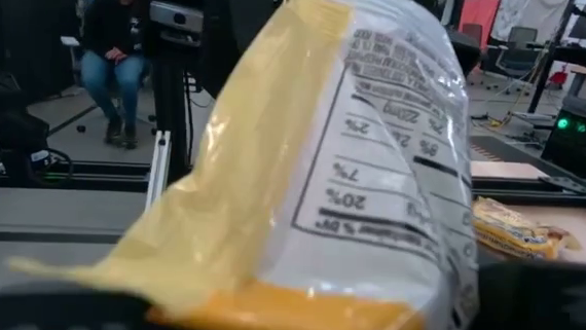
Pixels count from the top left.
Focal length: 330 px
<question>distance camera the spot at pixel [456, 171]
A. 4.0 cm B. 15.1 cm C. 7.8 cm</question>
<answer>C.</answer>
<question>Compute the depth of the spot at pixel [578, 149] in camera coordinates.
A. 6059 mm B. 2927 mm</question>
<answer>B.</answer>
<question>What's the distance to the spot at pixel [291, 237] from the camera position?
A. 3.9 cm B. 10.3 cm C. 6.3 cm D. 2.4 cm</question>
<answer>C.</answer>
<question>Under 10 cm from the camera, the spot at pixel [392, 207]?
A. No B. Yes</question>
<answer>B.</answer>
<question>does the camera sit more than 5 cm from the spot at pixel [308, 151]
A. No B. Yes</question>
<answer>B.</answer>
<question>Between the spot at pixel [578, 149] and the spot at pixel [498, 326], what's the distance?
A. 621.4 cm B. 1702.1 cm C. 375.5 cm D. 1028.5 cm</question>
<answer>C.</answer>
